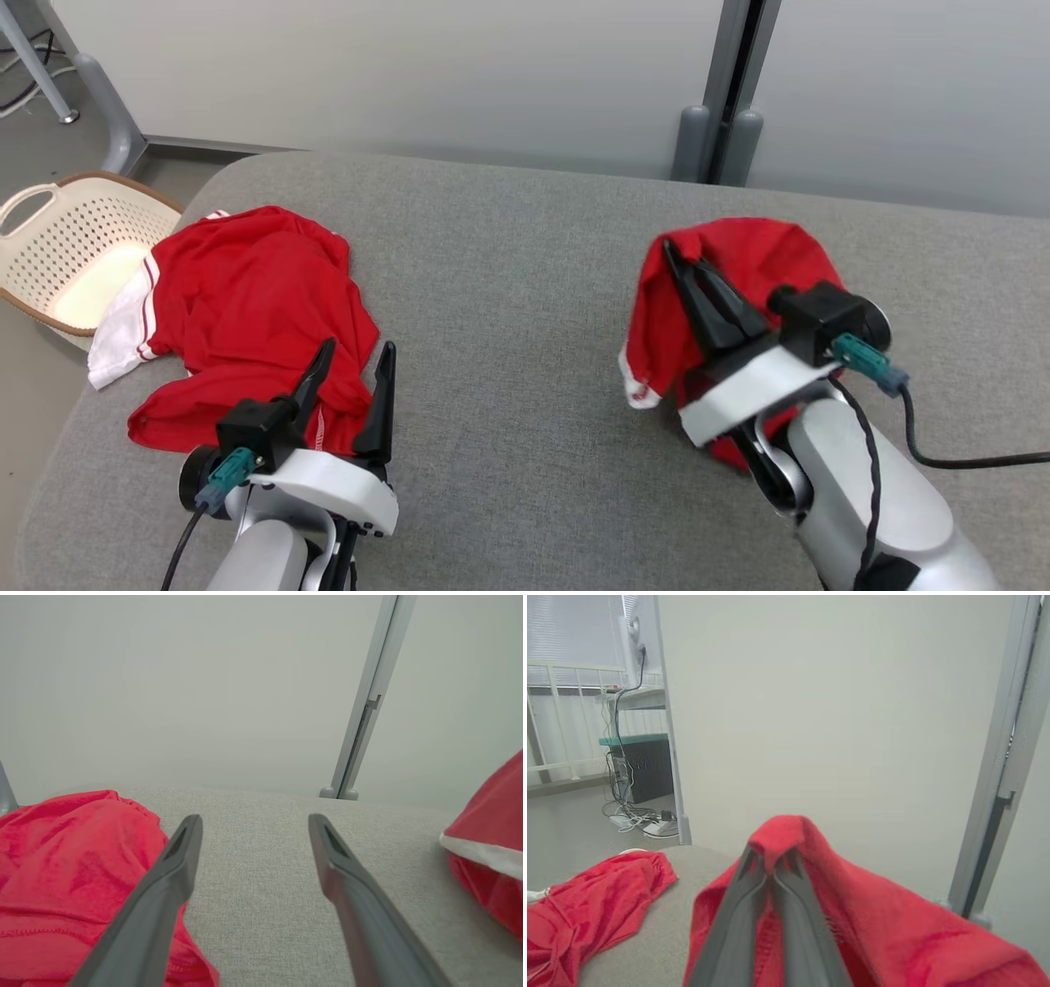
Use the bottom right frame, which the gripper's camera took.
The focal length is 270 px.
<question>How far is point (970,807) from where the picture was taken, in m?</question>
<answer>0.541 metres, roughly.</answer>
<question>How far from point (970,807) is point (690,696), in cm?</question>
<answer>They're about 86.7 centimetres apart.</answer>
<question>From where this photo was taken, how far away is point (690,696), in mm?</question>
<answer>Close to 927 millimetres.</answer>
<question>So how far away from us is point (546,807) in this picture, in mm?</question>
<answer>Roughly 1998 millimetres.</answer>
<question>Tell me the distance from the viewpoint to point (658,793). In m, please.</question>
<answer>1.954 metres or so.</answer>
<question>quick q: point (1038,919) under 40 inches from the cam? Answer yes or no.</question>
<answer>yes</answer>
